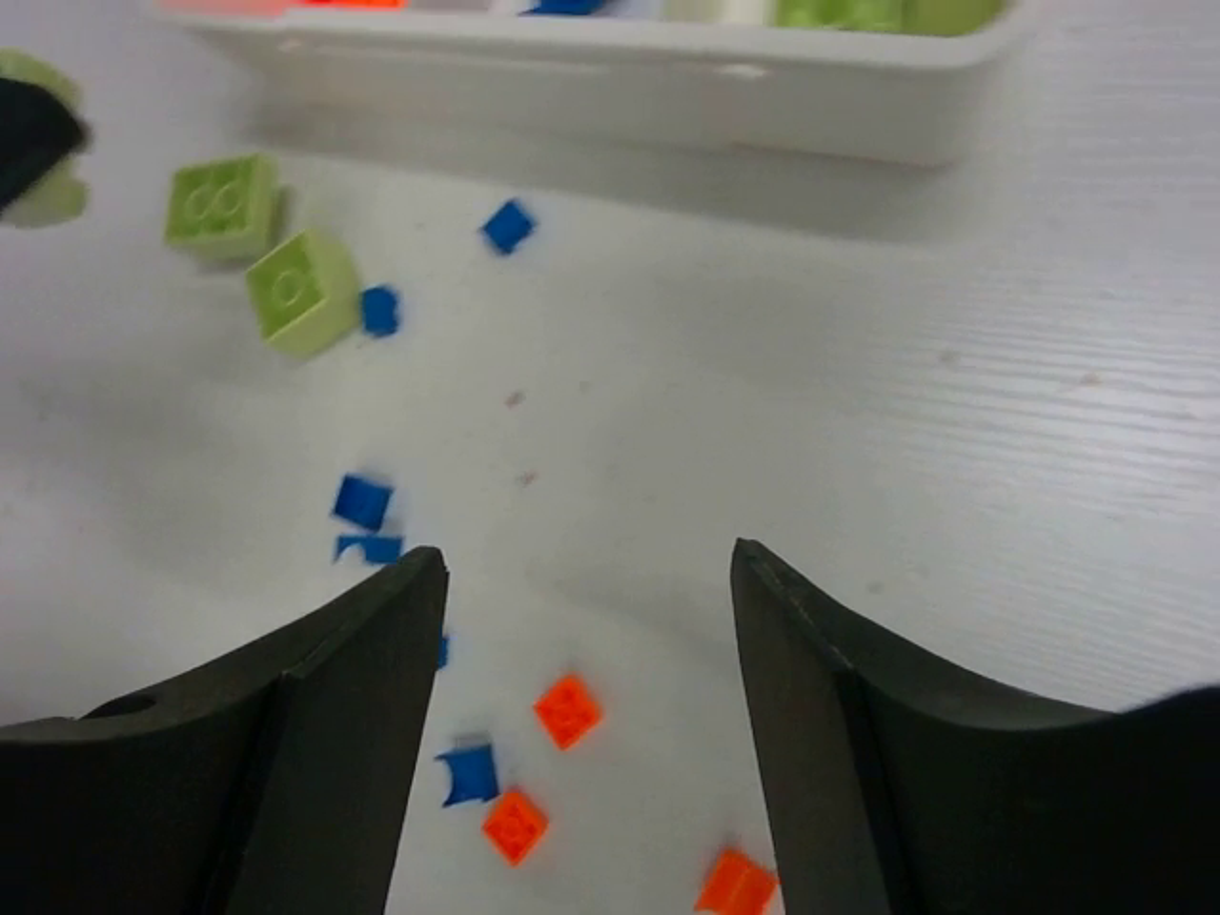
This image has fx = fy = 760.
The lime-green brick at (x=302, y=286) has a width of 38 millimetres.
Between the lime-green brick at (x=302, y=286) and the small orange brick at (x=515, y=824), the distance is 191 millimetres.
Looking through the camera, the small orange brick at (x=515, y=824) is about 228 millimetres away.
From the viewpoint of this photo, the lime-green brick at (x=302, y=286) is 260 millimetres away.
